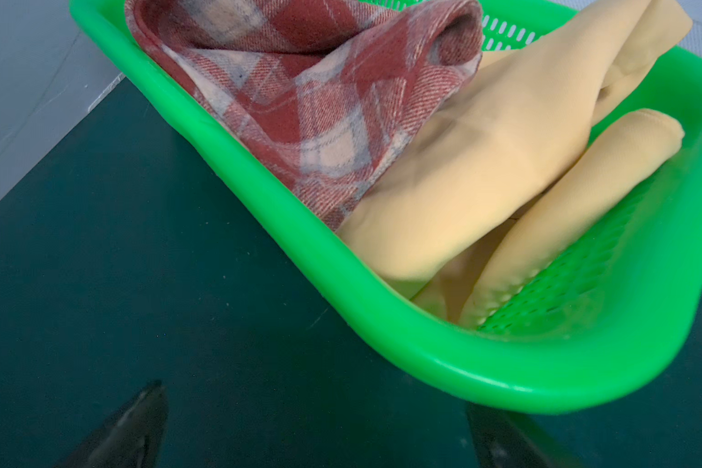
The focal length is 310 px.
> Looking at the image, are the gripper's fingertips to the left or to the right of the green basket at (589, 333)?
left
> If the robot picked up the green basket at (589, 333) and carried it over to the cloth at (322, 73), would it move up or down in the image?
up
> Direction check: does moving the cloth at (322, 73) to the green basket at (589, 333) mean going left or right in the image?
right
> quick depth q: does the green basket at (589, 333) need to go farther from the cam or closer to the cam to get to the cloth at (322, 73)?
farther
